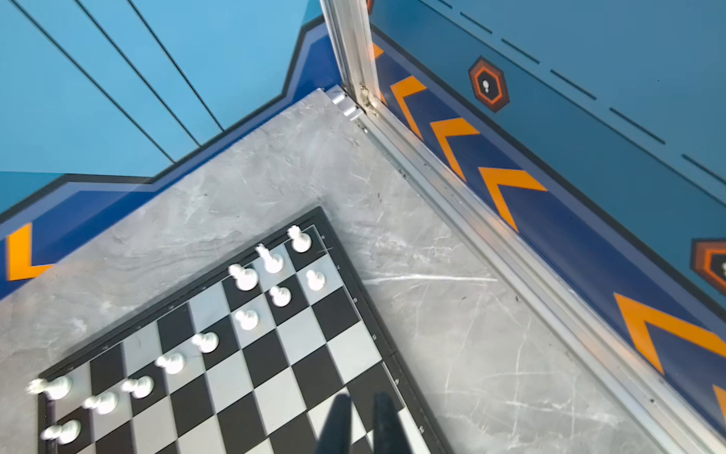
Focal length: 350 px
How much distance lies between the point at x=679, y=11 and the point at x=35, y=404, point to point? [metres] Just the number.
0.581
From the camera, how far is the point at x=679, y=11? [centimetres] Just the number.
15.4
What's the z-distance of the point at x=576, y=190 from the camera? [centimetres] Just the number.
27.2
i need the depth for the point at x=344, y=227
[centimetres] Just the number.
37.9
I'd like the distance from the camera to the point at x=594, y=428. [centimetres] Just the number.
26.7
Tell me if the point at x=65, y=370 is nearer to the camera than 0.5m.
Yes
